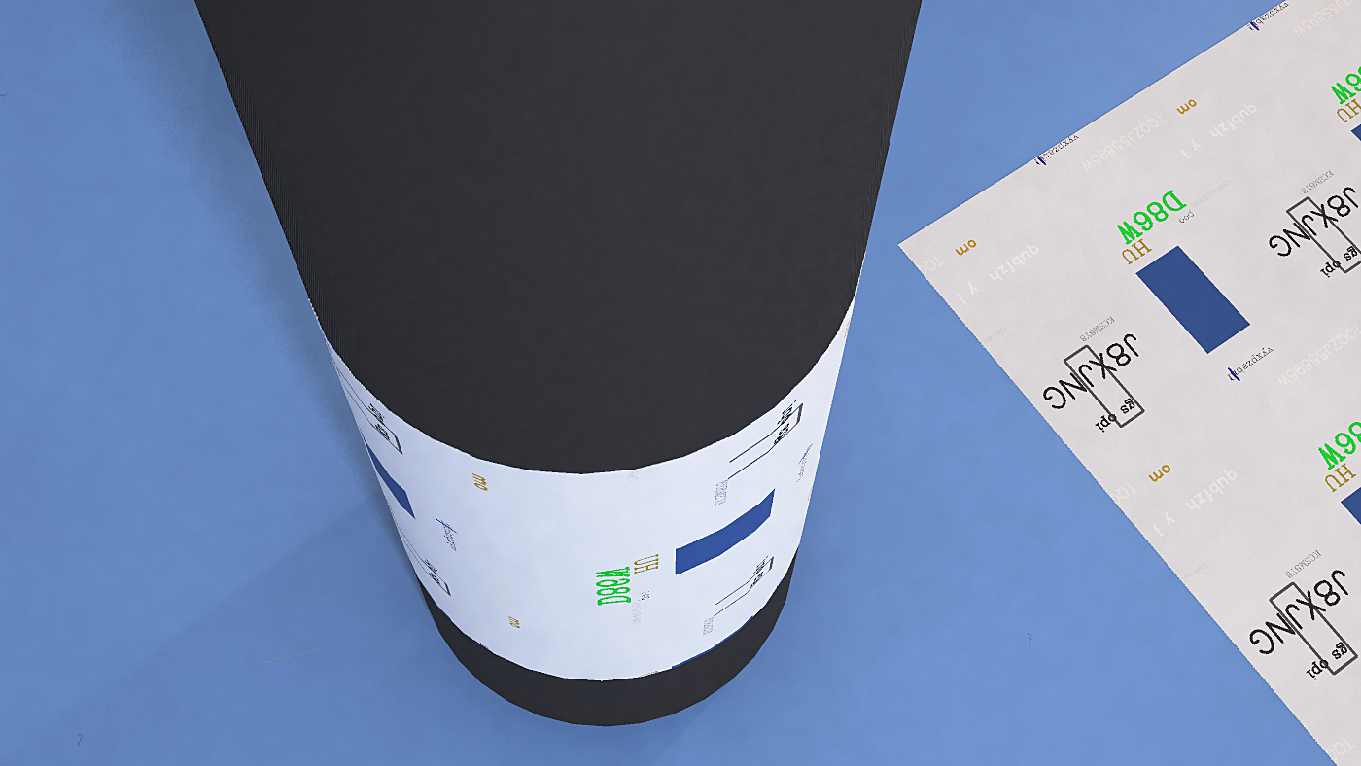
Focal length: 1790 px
Estimate how far from the lens the spot at pixel (496, 581) is. (Unit: centimeters) Leave out the unit. -> 31.7
Where along the depth axis is the spot at pixel (664, 459), counting from the camera? (Unit: centimeters) Leave out the unit. -> 26.0
Between the spot at pixel (1338, 134) and the spot at pixel (1165, 461), what's the distance? (Unit: centimeters) Leave out the unit. -> 10.7
